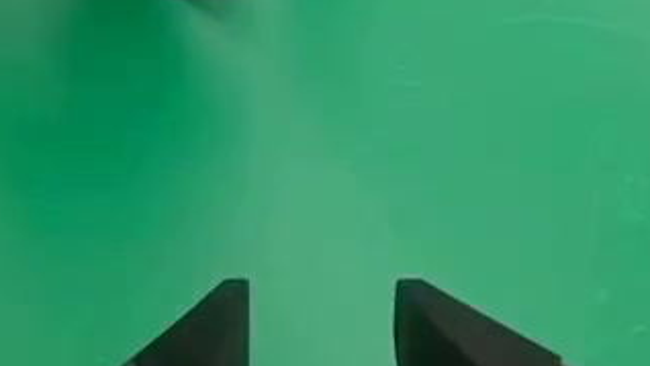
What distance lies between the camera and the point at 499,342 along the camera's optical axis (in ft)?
0.270

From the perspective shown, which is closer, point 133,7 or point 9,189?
point 9,189

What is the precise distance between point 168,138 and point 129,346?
0.314ft

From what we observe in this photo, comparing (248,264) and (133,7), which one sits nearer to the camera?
(248,264)

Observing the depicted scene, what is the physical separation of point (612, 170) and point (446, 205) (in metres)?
0.073

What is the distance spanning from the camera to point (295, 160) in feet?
0.961

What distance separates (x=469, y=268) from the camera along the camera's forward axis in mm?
271

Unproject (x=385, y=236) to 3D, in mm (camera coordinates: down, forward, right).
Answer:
(22, 277, 24)

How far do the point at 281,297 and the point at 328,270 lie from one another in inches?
0.87

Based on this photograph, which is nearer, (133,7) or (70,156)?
(70,156)

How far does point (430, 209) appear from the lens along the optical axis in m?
0.283

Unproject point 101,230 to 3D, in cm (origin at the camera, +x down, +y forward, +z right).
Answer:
(2.0, 27.5, -9.6)

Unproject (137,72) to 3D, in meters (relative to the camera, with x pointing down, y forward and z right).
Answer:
(-0.054, 0.314, -0.091)

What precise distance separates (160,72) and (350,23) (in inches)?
3.78

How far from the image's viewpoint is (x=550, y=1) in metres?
0.336

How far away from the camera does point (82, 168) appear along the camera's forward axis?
28.9cm

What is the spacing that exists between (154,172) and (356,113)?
9.5 centimetres

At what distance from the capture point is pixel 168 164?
0.955 ft

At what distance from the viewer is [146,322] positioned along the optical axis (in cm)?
25.8

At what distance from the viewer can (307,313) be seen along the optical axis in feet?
0.856

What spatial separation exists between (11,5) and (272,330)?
0.223 metres
